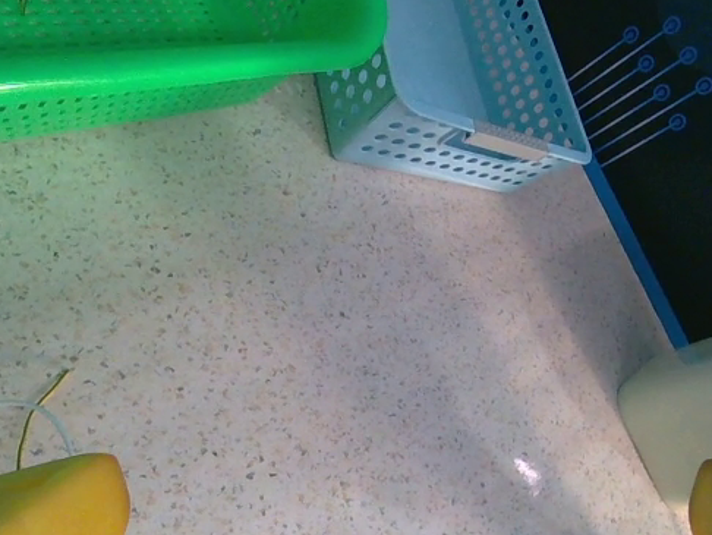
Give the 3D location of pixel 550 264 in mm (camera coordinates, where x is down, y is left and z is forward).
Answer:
(-3, -175, 504)

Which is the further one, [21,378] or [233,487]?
[233,487]

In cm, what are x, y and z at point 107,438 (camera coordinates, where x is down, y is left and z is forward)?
(7.5, 10.8, 25.4)

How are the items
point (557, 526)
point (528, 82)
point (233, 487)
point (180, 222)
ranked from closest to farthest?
point (233, 487)
point (180, 222)
point (557, 526)
point (528, 82)

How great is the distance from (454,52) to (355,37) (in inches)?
10.53

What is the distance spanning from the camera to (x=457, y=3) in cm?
57.2

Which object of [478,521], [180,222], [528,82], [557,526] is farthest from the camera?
[528,82]

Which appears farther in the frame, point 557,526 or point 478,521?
point 557,526

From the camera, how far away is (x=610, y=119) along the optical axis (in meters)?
0.646

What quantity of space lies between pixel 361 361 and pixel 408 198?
0.460 feet

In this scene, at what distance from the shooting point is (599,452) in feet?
1.447

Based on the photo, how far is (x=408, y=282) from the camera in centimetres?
39.4

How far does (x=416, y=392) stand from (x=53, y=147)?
0.243 m

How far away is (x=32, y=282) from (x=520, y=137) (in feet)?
0.997

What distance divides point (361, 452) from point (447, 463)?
0.215 ft

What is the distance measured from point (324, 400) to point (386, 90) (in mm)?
186

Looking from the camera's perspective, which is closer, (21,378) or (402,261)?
(21,378)

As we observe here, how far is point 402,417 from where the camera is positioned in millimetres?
347

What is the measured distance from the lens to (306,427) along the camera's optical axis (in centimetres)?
30.9

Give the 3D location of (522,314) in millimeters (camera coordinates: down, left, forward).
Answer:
(38, -135, 454)

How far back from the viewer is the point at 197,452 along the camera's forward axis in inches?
10.73

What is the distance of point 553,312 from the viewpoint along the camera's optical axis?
0.479 metres

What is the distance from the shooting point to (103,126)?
312 millimetres
